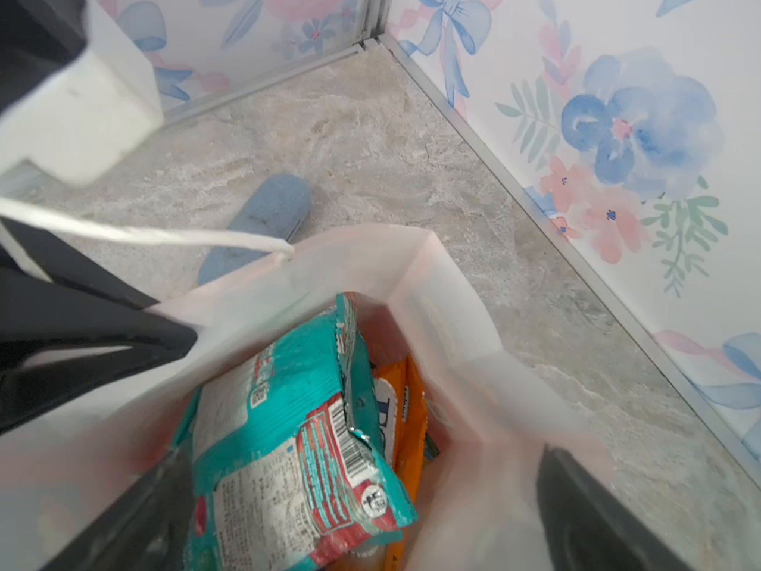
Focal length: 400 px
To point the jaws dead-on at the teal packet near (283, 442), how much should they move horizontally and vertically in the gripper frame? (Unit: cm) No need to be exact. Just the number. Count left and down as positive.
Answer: [4, 10]
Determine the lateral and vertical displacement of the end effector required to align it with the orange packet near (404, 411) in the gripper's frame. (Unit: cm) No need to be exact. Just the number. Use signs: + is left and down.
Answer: [-3, 14]
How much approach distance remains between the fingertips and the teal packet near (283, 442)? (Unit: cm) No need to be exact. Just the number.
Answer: 8
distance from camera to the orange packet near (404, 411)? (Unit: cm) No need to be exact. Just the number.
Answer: 28
